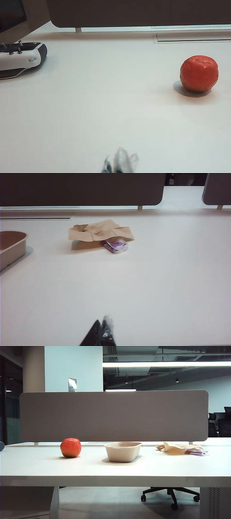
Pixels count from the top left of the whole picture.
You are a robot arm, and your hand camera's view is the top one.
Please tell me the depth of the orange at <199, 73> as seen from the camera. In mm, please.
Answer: 388
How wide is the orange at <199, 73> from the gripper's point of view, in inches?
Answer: 2.8
